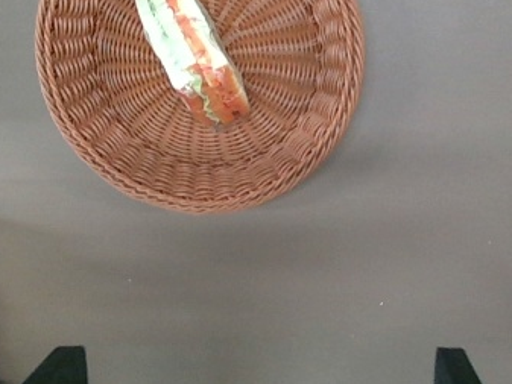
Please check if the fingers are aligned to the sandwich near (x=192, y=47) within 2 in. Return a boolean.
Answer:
False
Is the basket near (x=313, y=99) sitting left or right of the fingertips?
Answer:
Right.
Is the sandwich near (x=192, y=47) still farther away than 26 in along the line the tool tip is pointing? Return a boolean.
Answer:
False
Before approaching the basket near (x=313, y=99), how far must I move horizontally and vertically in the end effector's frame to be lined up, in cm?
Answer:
Right: 1.9 cm / up: 5.1 cm.
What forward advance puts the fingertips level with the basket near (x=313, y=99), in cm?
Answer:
41.8 cm.
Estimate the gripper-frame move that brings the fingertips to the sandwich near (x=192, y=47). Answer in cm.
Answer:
Left: 8.0 cm / up: 9.6 cm / forward: 32.9 cm.
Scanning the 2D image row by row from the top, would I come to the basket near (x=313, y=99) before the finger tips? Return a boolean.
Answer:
True.
